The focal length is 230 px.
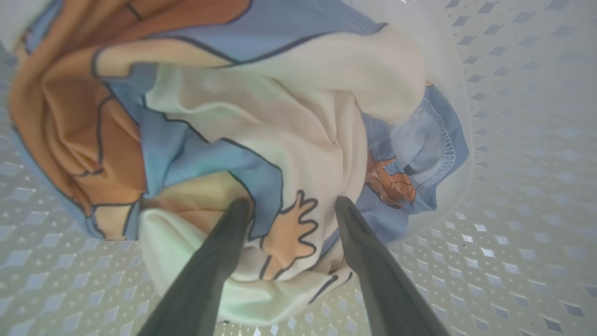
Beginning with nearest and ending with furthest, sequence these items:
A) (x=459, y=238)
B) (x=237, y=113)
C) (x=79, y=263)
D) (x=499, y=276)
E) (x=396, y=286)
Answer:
(x=396, y=286) → (x=237, y=113) → (x=79, y=263) → (x=499, y=276) → (x=459, y=238)

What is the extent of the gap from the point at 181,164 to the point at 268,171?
0.109 feet

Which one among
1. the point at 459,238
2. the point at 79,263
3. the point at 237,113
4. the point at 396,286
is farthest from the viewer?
the point at 459,238

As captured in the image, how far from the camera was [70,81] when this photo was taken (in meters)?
0.07

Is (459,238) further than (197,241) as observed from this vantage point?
Yes

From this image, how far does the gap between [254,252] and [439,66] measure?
0.17 m

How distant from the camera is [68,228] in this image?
10.8cm

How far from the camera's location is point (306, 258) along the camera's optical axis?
0.315 feet

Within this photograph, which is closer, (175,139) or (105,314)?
(175,139)

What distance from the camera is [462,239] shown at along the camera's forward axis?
157 millimetres

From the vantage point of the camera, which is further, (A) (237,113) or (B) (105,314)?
(B) (105,314)

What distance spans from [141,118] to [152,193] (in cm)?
2.8

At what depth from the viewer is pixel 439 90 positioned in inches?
6.10

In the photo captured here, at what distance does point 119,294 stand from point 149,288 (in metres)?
0.02

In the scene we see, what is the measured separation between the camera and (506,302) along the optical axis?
0.12 meters

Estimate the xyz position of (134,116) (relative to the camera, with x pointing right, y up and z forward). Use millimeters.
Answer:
(-61, 24, 83)

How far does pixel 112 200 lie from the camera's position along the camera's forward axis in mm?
83

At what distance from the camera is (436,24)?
0.14m

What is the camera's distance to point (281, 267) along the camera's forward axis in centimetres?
9.4

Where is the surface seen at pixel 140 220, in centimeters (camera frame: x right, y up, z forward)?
(-6.6, -1.7, 9.4)

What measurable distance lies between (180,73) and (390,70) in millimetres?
77

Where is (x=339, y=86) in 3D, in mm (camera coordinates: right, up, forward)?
(16, 37, 89)

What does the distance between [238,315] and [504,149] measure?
7.24 inches
